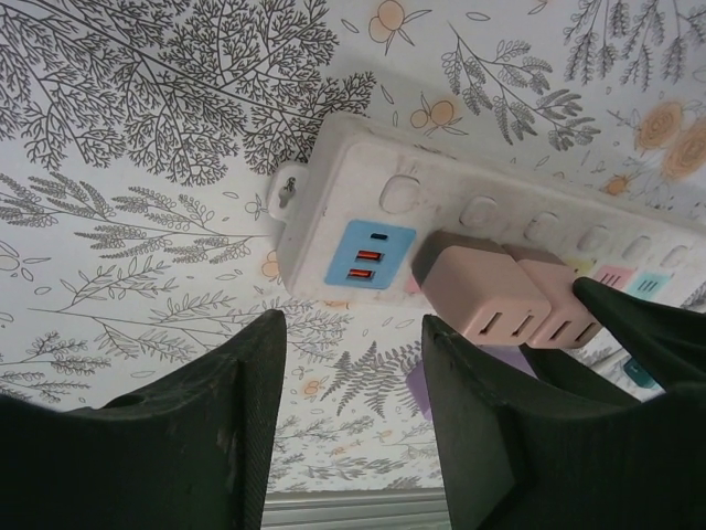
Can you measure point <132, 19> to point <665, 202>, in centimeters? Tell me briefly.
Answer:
distance from point <132, 19> to point <665, 202> is roughly 32 centimetres
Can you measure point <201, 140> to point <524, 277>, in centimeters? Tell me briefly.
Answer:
distance from point <201, 140> to point <524, 277> is roughly 14 centimetres
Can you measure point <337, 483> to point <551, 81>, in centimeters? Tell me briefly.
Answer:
distance from point <337, 483> to point <551, 81> is roughly 35 centimetres
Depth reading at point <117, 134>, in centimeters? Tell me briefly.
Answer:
The range from the camera to point <117, 134> is 15 centimetres.
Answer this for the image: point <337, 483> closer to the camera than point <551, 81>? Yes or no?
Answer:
No.
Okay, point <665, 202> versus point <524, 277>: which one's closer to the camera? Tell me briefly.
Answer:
Between point <665, 202> and point <524, 277>, the one more in the foreground is point <524, 277>.
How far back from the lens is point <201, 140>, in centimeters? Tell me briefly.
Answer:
The camera is separated from point <201, 140> by 16 centimetres.
